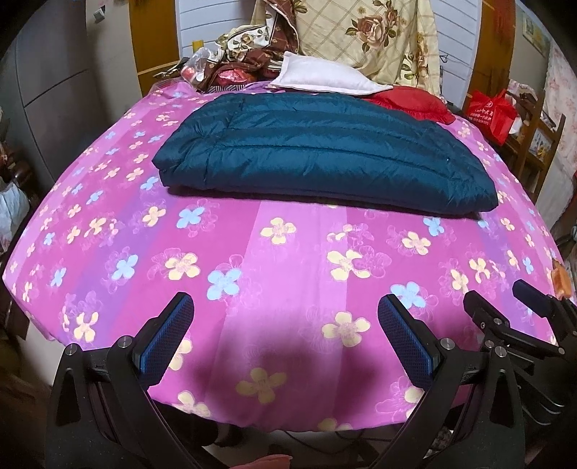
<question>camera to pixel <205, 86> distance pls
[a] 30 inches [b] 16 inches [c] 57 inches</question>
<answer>[a]</answer>
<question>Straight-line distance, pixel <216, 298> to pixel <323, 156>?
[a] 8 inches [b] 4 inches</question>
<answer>[a]</answer>
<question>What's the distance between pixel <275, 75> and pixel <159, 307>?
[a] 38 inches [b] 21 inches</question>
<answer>[a]</answer>
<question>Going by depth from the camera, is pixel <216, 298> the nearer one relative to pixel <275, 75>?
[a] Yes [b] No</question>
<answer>[a]</answer>
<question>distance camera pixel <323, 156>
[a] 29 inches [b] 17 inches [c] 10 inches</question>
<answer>[c]</answer>
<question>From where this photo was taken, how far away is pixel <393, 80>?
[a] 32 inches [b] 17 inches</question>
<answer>[a]</answer>
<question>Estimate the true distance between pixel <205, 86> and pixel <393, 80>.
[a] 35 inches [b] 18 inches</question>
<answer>[a]</answer>
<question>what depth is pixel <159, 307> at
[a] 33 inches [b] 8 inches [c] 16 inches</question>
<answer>[b]</answer>
